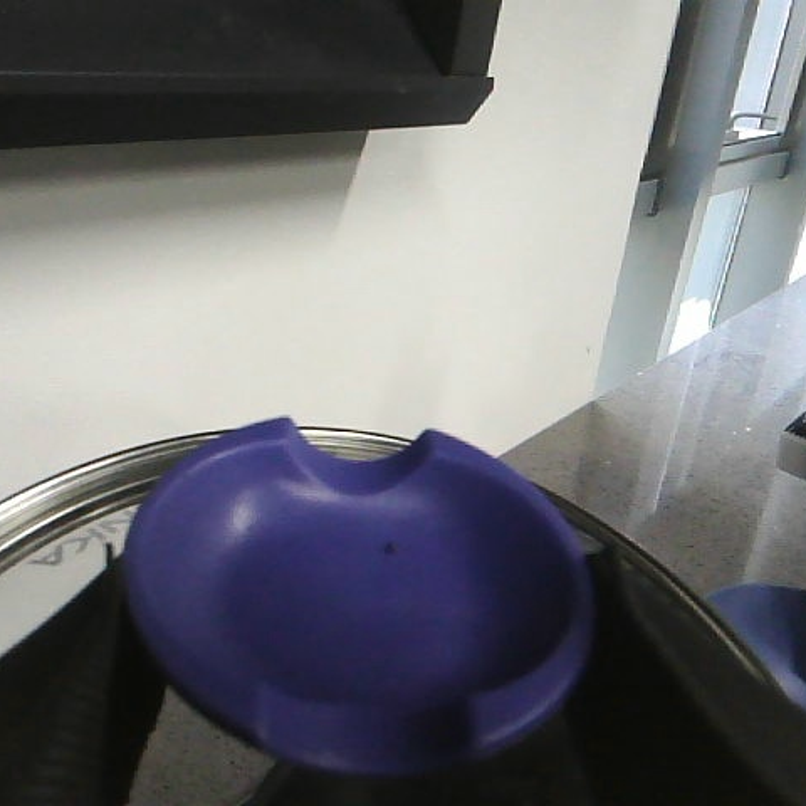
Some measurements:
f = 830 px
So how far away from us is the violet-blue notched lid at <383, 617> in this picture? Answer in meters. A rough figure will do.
approx. 0.11 m
